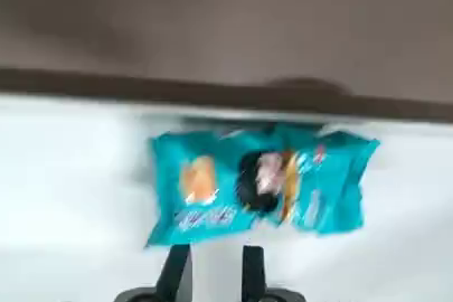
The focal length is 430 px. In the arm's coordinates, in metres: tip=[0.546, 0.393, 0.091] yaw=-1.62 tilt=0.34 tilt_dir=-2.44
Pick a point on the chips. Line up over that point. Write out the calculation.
Chips: pixel (257, 186)
Where the gripper would land: (199, 194)
Offset right in the picture: about 0.028 m
Offset up in the picture: about 0.000 m
Picture right, in the arm's axes = (cos(yaw), sin(yaw)) = (cos(-1.62), sin(-1.62)) = (-0.049, -0.999)
Picture up, in the arm's axes = (-sin(yaw), cos(yaw)) = (0.999, -0.049)
Move = offset right * picture right + offset up * picture up = 0.028 * (-0.049, -0.999) + 0.000 * (0.999, -0.049) = (-0.001, -0.028) m
New position = tip + move = (0.546, 0.393) + (-0.001, -0.028) = (0.545, 0.365) m
Distance to move = sqrt((-0.001)^2 + (-0.028)^2) = 0.028 m
Lined up before moving (within 0.02 m)? 0.028 >= 0.02, so no
